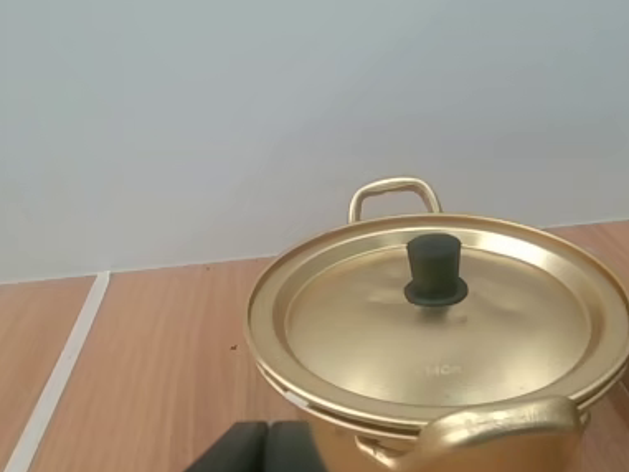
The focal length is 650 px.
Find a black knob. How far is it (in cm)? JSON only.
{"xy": [435, 269], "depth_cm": 27.1}
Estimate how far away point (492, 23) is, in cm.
42.0
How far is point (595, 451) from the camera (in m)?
0.302
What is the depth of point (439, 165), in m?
0.471
